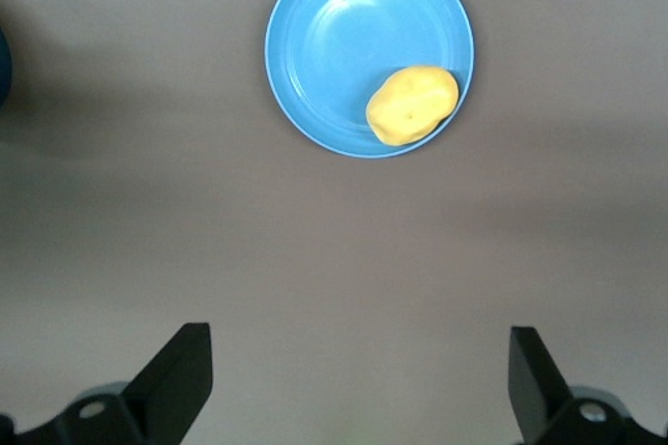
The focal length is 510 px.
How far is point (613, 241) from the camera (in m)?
0.557
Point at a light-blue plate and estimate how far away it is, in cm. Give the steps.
Pixel: (364, 13)
Endpoints: (266, 53), (473, 53)
Apparent size = 473 - 266 = 207 px
Physical size: about 20.1 cm
Distance from the camera = focal length * physical size / apparent size = 510 * 20.1 / 207 = 49.5 cm
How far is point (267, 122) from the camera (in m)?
0.526
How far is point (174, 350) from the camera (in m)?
0.131
